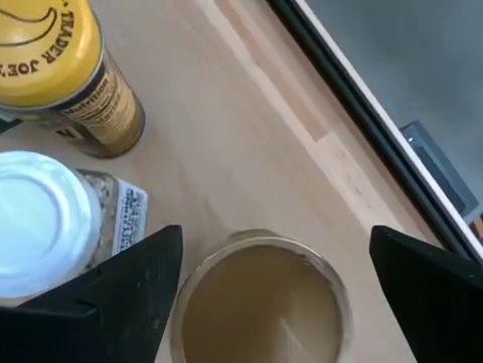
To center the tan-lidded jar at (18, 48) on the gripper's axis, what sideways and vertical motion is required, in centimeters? 8 left, 6 up
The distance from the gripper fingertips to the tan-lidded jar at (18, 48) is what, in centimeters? 10
